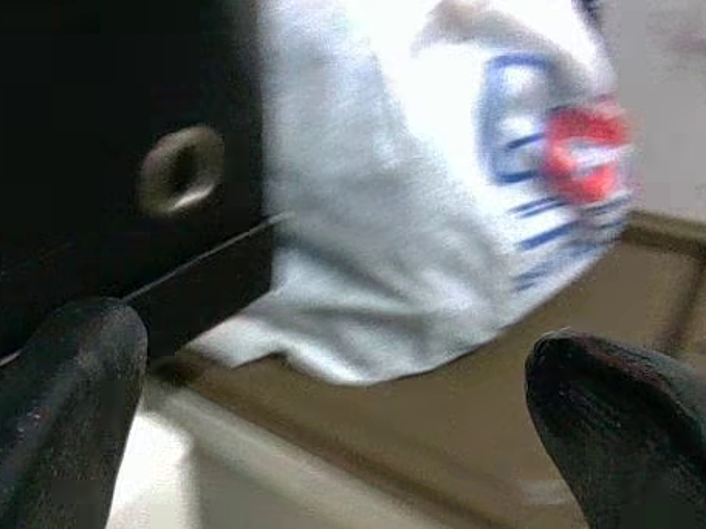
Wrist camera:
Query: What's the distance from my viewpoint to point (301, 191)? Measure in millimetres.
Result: About 295 mm
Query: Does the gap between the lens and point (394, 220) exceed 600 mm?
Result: Nope
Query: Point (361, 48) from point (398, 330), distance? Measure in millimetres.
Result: About 133 mm
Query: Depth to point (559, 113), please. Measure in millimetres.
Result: About 346 mm
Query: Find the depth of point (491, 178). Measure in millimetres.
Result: About 312 mm
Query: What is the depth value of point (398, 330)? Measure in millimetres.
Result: About 312 mm
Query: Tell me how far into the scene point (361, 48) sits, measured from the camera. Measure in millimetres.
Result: About 293 mm
